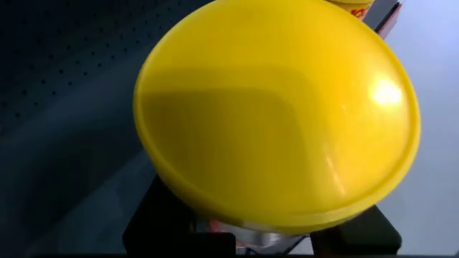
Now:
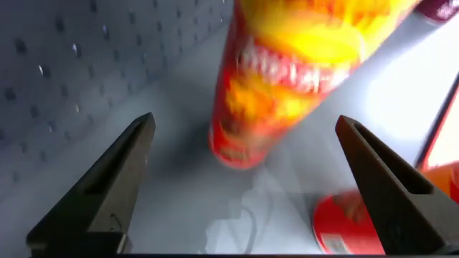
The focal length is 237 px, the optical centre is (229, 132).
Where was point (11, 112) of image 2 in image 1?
[76, 37]
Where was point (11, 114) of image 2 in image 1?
[75, 38]
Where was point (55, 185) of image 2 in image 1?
[91, 96]
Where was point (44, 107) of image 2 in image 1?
[91, 39]
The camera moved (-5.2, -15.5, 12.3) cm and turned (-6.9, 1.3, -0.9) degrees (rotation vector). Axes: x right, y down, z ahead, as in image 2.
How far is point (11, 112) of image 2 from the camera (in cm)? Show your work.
In image 1: (76, 37)
Lens distortion: small
Without the rotation = (76, 37) rotated by (6.9, -1.3, 0.9) degrees = (61, -3)
Disparity in y = -3 - 112 = -115 px
Pixels from centre = -3 - 132 = -135 px
Depth = (focal length * move down - pixels from centre * move ahead) / disparity = (237 * (-15.5) - (-135) * 12.3) / (-115) = (-3673.5 - (-1660.5)) / (-115) = -2013 / (-115) = 17.5 cm
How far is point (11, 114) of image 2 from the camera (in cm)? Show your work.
In image 1: (75, 38)
Lens distortion: small
Without the rotation = (75, 38) rotated by (6.9, -1.3, 0.9) degrees = (60, -1)
Disparity in y = -1 - 114 = -115 px
Pixels from centre = -1 - 132 = -133 px
Depth = (focal length * move down - pixels from centre * move ahead) / disparity = (237 * (-15.5) - (-133) * 12.3) / (-115) = (-3673.5 - (-1635.9)) / (-115) = -2037.6 / (-115) = 17.7 cm
